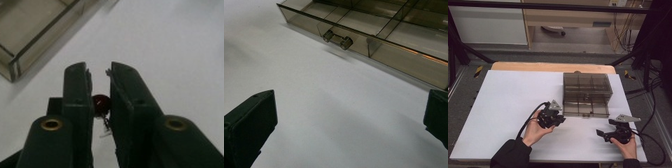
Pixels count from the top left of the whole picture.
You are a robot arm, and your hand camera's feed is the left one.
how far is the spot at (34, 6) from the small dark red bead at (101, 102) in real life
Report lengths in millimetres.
about 135 millimetres

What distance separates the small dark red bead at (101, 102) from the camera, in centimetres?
about 9.8 centimetres

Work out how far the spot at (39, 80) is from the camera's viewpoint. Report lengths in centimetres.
about 17.6 centimetres

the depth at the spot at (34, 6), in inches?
about 7.8 inches

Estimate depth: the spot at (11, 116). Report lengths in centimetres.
about 16.1 centimetres

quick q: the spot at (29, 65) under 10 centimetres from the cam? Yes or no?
no

